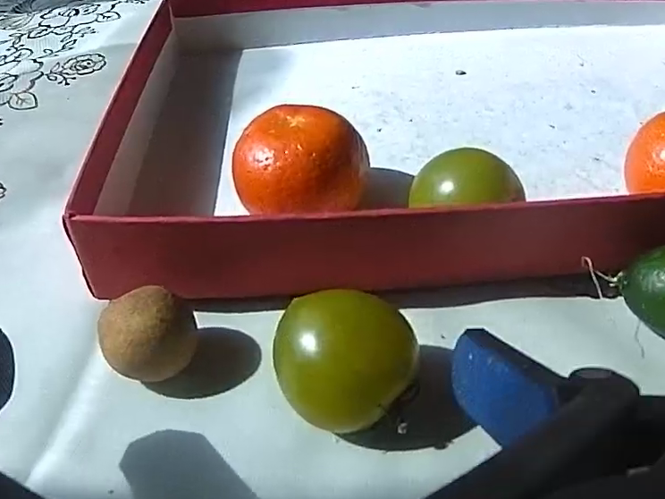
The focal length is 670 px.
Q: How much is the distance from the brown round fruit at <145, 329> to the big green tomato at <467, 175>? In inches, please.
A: 4 in
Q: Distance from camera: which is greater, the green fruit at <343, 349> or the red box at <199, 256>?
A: the red box
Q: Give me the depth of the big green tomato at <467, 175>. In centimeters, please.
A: 18 cm
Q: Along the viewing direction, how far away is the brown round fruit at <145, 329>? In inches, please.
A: 7 in
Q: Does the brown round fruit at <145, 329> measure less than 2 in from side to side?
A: yes
